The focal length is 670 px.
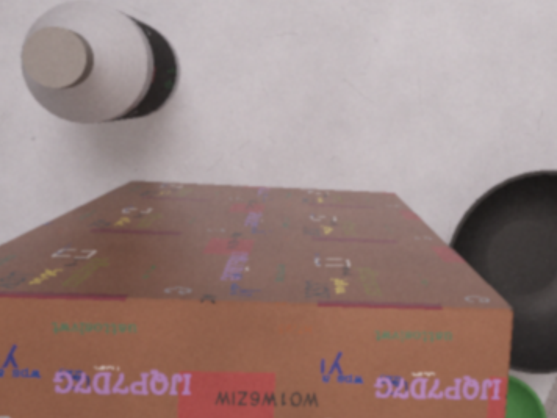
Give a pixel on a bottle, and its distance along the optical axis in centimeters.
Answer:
(97,64), 35.6 centimeters

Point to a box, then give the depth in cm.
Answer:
(212, 337), 22.3 cm

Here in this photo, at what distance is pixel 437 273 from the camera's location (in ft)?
0.864

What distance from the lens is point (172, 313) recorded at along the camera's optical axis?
0.728 feet

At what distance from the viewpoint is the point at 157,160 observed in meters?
0.497

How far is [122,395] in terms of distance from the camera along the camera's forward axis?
227 millimetres

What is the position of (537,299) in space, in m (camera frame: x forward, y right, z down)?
(0.501, 0.199, 0.070)

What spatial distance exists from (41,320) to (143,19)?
1.013ft

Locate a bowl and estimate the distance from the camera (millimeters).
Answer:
[556, 265], 497 millimeters

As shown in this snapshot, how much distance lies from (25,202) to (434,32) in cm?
32.1

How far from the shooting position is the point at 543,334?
489 mm

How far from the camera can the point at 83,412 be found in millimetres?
228

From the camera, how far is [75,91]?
361mm

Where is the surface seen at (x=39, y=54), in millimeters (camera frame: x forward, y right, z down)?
(337, -116, -77)

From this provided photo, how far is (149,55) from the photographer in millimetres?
388
